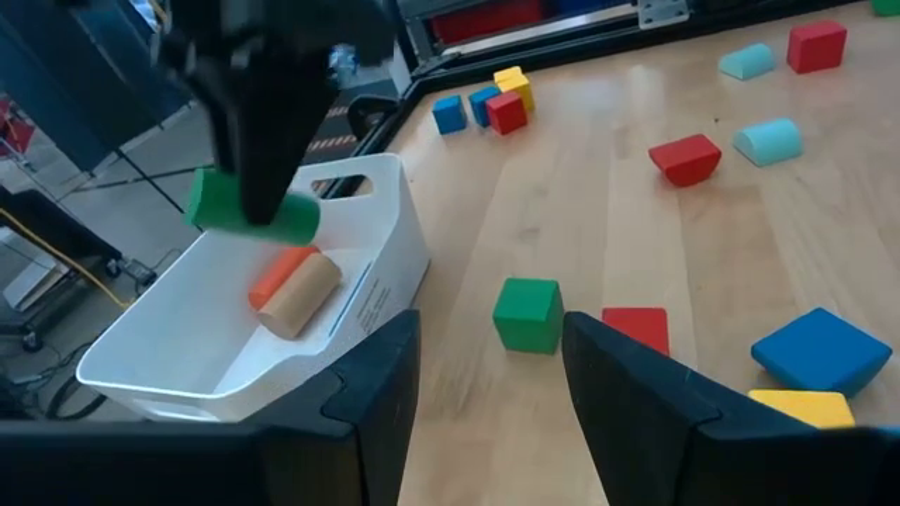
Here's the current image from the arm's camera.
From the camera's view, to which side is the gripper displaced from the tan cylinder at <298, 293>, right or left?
Right
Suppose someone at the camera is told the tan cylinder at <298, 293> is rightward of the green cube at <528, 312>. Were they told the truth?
No
